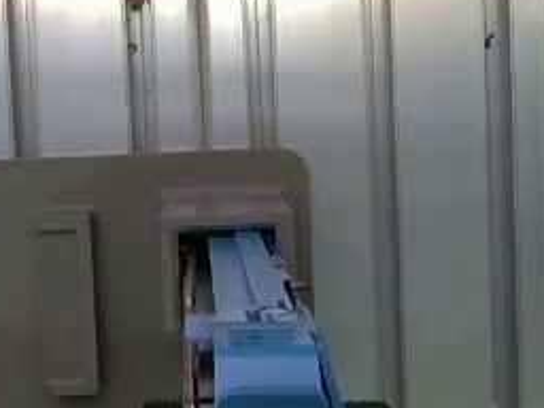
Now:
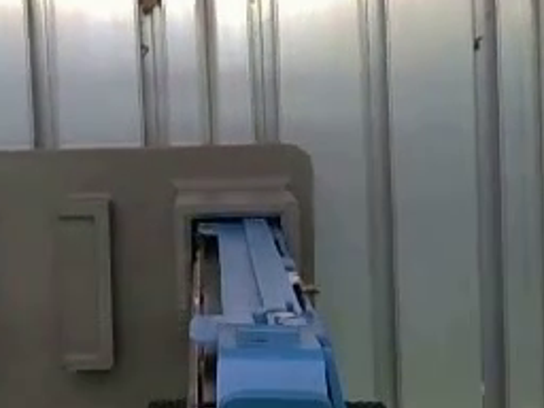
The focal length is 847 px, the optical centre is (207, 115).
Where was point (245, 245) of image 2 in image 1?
[239, 264]
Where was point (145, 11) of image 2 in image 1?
[133, 7]
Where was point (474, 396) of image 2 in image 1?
out of view
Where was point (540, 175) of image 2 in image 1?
out of view
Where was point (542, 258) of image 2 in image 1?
out of view
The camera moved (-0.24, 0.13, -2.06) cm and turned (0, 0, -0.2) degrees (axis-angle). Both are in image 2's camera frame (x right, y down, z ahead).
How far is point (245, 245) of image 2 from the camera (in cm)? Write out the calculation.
Match in image 1: (239, 264)
Lens distortion: small
With the camera's turn undone = (239, 264) rotated by (0, 0, 0.2) degrees = (238, 264)
Shift in y = 264 - 245 = 19 px
Pixels from centre = 264 - 115 = 149 px
Depth = (focal length × move down - pixels from centre × move ahead) / shift = (847 × 0.13 - 149 × (-2.06)) / 19 = (110.11 - (-306.94)) / 19 = 417.05 / 19 = 21.9 cm
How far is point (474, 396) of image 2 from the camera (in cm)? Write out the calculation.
Match in image 1: out of view, so can't triangulate
Depth by eye ≈ 30.9 cm
